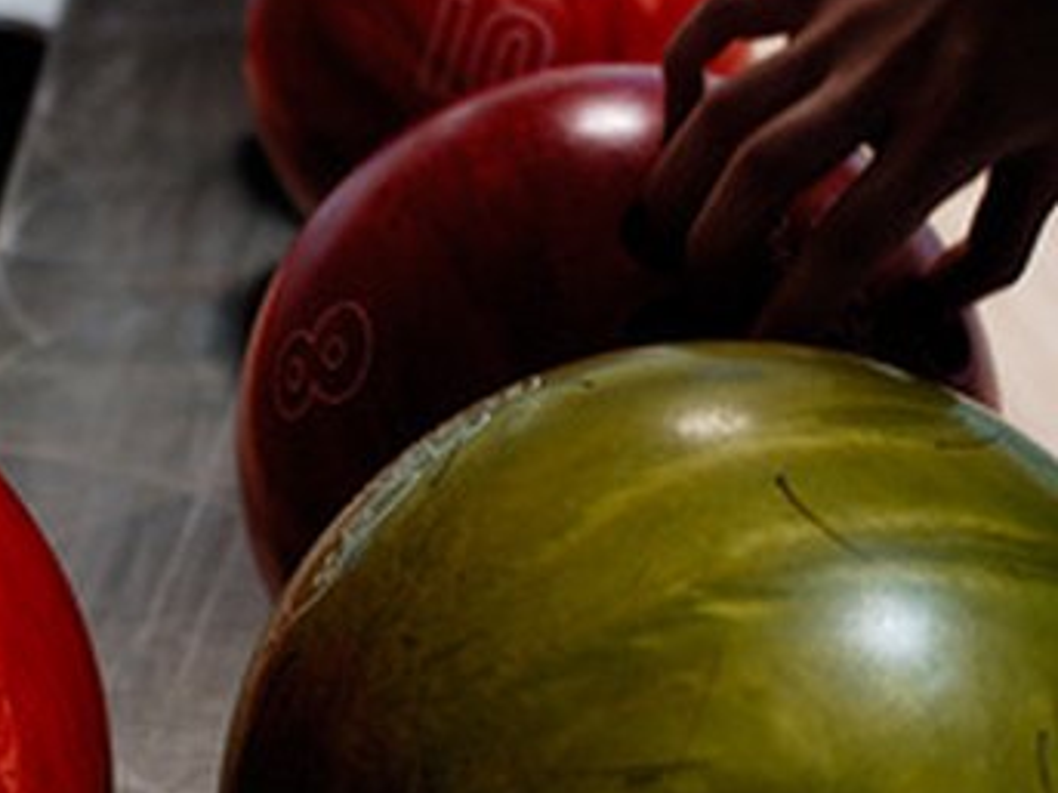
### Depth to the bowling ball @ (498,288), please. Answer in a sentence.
The estimated depth of the bowling ball @ (498,288) from the camera is 1.38 m.

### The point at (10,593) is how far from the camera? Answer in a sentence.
The estimated depth of the point at (10,593) from the camera is 1.18 m.

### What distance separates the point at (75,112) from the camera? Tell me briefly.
The depth at the point at (75,112) is 2.10 m.

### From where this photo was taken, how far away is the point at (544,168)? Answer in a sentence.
The camera is separated from the point at (544,168) by 1.40 m.

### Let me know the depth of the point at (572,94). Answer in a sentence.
Seen from the camera, the point at (572,94) lies at a depth of 1.42 m.

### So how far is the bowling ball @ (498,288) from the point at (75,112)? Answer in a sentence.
The distance from the bowling ball @ (498,288) to the point at (75,112) is 0.74 m.

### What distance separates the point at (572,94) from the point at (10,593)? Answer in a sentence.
The 3D distance between the point at (572,94) and the point at (10,593) comes to 0.33 m.

